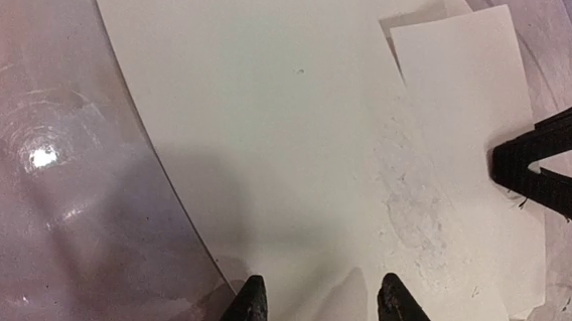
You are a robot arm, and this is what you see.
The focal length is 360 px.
What about the paper at column 264, row 82, within 30 mm of the jaw tips?
Answer: No
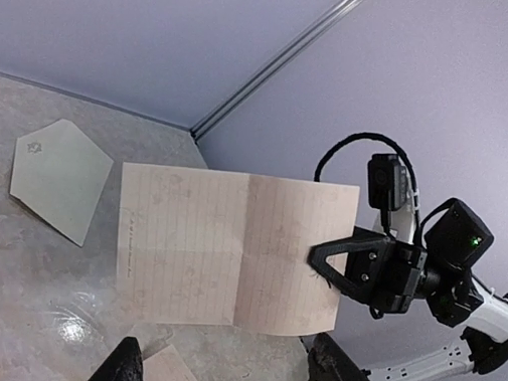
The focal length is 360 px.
What about the paper at column 214, row 244, within 500 mm of the jaw tips?
Answer: Yes
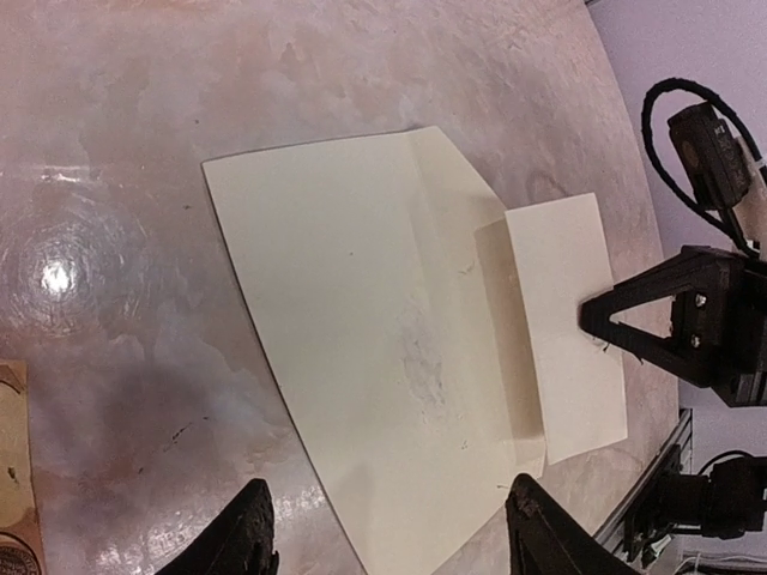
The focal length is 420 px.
What about the paper at column 557, row 236, within 100 mm of the jaw tips?
Answer: No
